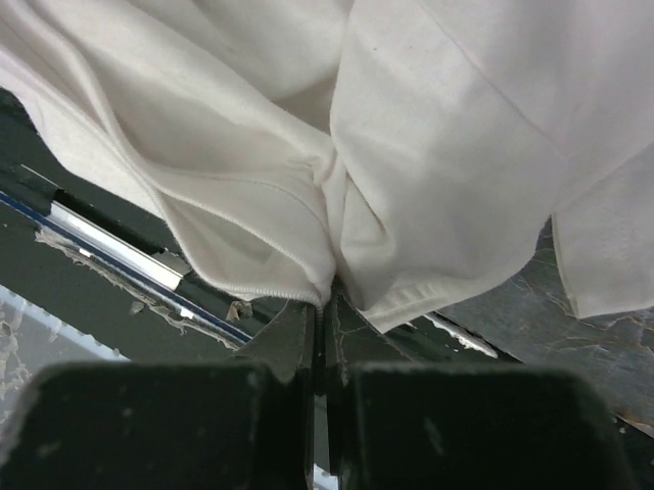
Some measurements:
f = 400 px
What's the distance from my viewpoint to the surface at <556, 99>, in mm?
95 millimeters.
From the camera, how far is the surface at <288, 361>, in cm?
8 centimeters.
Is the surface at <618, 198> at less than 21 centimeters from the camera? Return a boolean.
True
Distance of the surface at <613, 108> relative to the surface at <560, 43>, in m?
0.03 meters.
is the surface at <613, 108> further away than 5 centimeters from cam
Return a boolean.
True
